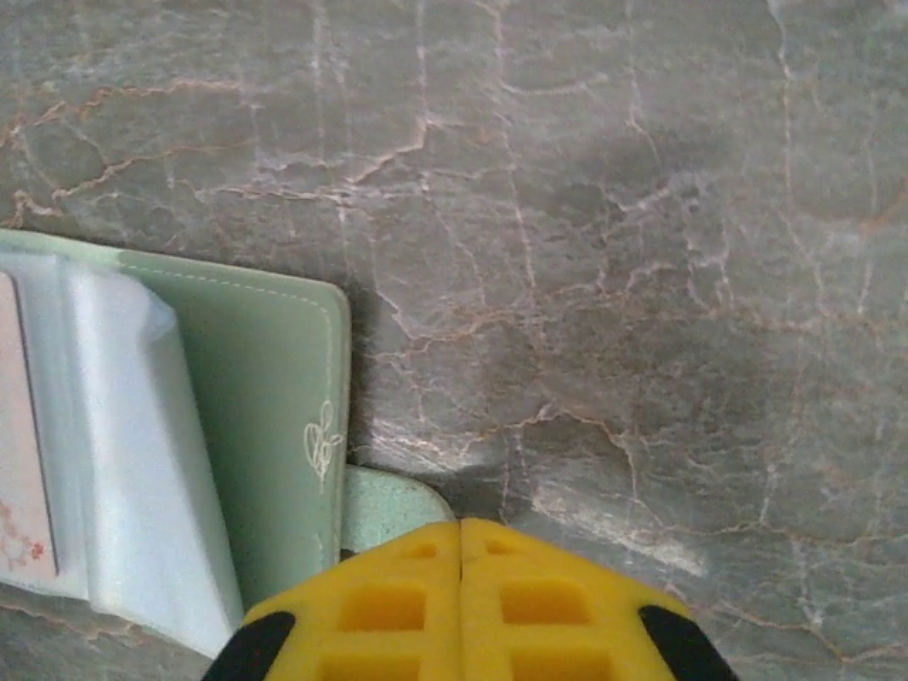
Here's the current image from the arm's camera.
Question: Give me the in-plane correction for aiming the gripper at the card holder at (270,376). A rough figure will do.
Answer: Left by 4cm and up by 1cm

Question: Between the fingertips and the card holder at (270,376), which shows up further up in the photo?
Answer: The card holder at (270,376)

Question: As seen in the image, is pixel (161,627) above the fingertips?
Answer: No

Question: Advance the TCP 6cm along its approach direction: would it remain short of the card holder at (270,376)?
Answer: No

